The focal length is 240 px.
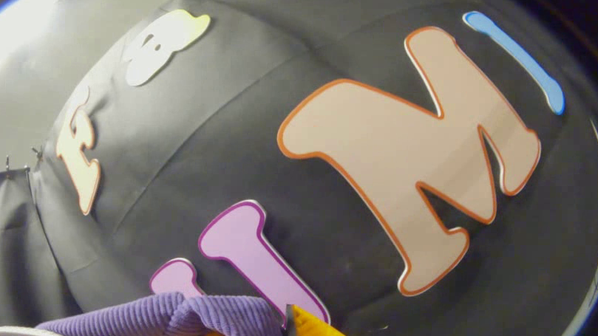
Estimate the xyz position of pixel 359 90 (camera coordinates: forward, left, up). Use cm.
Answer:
(26.8, -7.4, 10.8)

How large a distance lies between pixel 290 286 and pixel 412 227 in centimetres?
17.8

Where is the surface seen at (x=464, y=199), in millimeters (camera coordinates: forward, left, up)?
(253, -218, -33)

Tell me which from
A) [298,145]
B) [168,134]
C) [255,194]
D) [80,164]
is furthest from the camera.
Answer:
[80,164]

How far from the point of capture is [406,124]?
10.35 inches

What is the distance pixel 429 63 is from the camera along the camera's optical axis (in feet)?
0.924

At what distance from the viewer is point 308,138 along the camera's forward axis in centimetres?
26.0

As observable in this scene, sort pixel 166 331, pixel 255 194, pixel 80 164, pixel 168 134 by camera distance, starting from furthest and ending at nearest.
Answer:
pixel 80 164 → pixel 168 134 → pixel 255 194 → pixel 166 331

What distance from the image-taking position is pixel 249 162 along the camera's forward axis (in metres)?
0.305

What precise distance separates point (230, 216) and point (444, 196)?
0.915 ft

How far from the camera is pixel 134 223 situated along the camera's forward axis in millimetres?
345

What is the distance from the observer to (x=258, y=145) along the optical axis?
30.5 cm

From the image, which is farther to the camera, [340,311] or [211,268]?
[211,268]

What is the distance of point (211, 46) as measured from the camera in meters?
0.373

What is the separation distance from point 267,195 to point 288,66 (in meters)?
0.214

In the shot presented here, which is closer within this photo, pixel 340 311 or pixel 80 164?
pixel 340 311

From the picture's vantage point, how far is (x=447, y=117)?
266 mm

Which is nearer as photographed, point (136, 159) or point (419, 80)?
point (419, 80)

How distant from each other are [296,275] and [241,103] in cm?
27.8

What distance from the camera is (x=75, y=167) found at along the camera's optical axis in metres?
0.417

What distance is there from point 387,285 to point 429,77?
32.4 centimetres

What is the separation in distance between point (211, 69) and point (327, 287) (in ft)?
1.390

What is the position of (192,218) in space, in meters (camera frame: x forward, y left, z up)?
(0.317, 0.158, -0.082)
